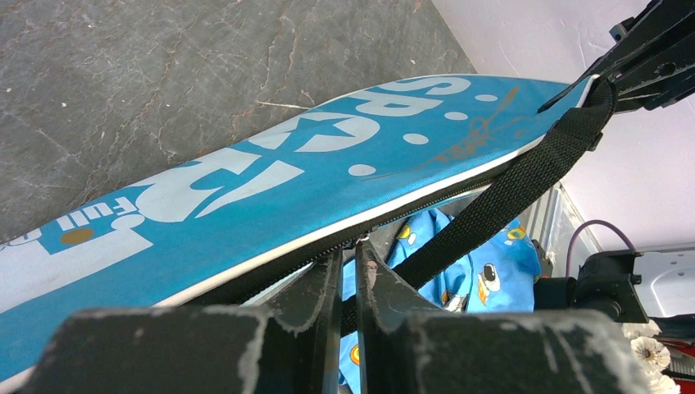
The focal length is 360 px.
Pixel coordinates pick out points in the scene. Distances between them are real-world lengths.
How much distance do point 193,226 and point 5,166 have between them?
154 mm

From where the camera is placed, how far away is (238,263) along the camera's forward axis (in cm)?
11.0

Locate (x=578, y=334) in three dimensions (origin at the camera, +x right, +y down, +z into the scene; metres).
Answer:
(0.021, 0.013, 0.032)

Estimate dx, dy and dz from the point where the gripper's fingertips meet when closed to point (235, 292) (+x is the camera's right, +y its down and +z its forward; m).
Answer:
(-0.034, 0.011, -0.040)

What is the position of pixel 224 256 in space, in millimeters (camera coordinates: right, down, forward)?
(-42, 19, 116)

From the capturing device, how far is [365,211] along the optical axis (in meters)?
0.128

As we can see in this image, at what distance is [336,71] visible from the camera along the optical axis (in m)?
0.393

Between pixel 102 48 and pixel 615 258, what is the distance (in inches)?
22.67

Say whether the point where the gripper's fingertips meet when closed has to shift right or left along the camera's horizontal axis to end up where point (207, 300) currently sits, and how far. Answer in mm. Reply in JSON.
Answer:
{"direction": "left", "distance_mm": 42}

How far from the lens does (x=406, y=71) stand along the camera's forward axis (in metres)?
0.477

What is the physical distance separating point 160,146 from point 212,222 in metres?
0.152

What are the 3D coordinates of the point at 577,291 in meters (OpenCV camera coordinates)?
(0.291, 0.121, 0.456)

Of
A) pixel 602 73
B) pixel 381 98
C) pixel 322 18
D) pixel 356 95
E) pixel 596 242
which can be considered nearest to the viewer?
pixel 602 73

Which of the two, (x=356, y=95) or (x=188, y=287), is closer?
(x=188, y=287)

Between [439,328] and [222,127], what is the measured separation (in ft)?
0.964

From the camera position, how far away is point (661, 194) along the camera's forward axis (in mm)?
653

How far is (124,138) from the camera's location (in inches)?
9.66

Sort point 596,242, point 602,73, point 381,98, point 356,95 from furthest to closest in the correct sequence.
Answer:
point 596,242
point 356,95
point 381,98
point 602,73

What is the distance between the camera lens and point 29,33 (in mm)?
226

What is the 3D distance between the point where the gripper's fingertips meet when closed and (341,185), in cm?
3.2

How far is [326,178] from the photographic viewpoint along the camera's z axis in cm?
18.3

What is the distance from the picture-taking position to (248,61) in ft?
1.065

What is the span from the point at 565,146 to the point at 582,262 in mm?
668

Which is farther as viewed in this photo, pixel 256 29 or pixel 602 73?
pixel 256 29

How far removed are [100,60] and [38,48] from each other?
0.106 feet

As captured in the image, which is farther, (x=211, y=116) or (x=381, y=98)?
(x=381, y=98)

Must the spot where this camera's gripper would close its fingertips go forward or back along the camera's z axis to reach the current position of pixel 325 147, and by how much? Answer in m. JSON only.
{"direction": "forward", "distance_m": 0.075}
